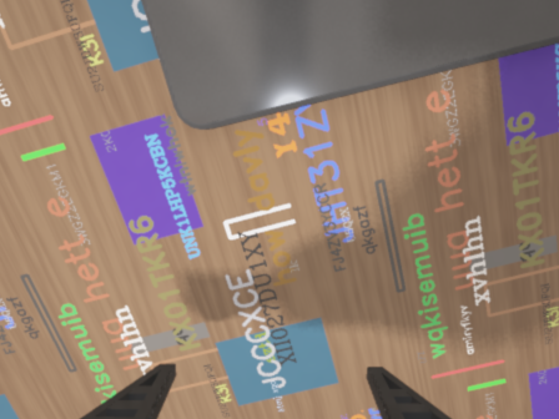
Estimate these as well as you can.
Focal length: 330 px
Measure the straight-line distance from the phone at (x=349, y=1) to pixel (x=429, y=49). around 3.2 centimetres
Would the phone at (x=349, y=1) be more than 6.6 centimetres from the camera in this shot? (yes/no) yes
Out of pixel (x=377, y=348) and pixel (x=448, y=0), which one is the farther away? pixel (x=377, y=348)
